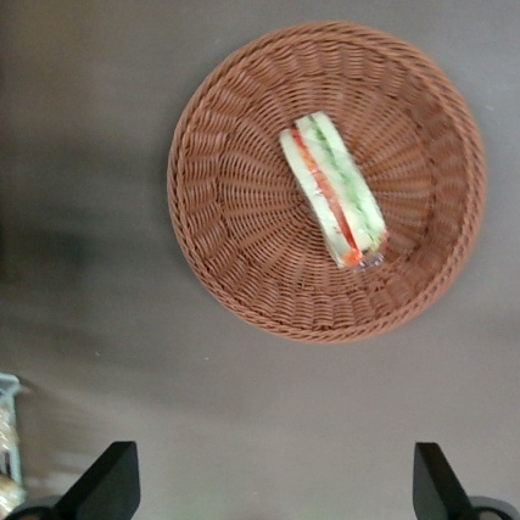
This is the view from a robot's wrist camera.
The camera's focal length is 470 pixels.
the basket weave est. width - 28.9 cm.
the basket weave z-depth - 49.4 cm.
